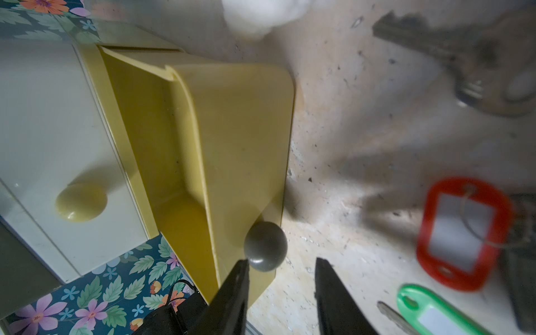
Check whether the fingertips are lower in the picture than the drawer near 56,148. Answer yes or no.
Yes
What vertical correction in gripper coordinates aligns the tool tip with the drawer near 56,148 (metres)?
0.037 metres up
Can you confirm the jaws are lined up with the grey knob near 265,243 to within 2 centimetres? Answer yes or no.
Yes
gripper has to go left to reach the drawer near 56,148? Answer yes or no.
Yes
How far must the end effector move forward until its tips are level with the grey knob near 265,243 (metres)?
About 0.017 metres
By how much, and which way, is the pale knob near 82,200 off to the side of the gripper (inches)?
5.9 inches left
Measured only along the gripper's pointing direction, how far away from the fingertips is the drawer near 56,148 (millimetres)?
About 60 millimetres
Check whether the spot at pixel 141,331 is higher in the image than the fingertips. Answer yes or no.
No
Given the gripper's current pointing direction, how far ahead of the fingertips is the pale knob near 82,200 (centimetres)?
About 5.3 centimetres
